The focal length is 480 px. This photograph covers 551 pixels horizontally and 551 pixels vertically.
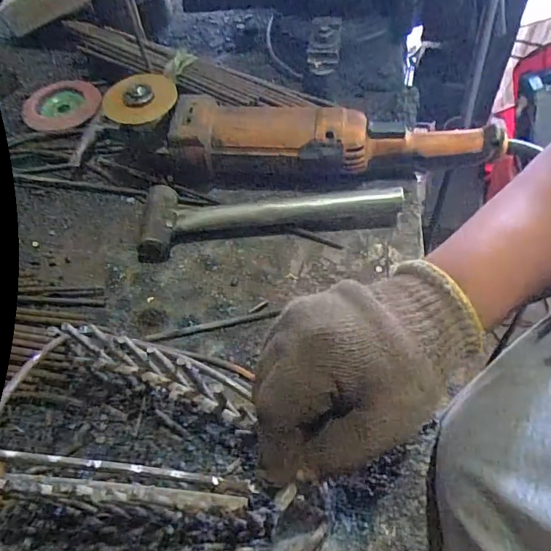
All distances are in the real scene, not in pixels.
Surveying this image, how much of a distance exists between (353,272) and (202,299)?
0.445 ft

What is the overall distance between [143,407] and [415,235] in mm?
279

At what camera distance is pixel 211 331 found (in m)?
0.400

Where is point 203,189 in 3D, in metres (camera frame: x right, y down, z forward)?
(-0.075, -0.090, 0.496)

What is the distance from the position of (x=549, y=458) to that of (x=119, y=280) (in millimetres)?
359

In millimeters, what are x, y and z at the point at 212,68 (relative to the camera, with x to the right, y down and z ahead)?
(-73, -241, 554)

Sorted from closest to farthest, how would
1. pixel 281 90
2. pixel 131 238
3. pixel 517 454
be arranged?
pixel 517 454 < pixel 131 238 < pixel 281 90

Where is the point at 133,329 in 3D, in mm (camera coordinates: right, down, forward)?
(-122, 46, 406)

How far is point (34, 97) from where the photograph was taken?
0.592 metres

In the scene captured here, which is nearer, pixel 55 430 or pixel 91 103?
pixel 55 430

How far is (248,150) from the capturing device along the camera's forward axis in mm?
452

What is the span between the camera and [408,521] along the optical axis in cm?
30.1

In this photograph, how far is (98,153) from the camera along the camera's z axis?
0.523 metres

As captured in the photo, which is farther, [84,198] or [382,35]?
[382,35]

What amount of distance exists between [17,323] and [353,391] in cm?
29.5

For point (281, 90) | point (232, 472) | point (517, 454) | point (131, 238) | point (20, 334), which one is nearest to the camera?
point (517, 454)

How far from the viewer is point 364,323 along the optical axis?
0.236 meters

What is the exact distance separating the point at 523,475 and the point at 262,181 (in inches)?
13.91

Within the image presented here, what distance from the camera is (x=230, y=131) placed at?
0.449 meters

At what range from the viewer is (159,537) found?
0.304 meters

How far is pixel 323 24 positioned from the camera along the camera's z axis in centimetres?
51.8

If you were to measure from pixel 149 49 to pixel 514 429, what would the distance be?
0.542m

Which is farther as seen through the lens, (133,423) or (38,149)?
(38,149)
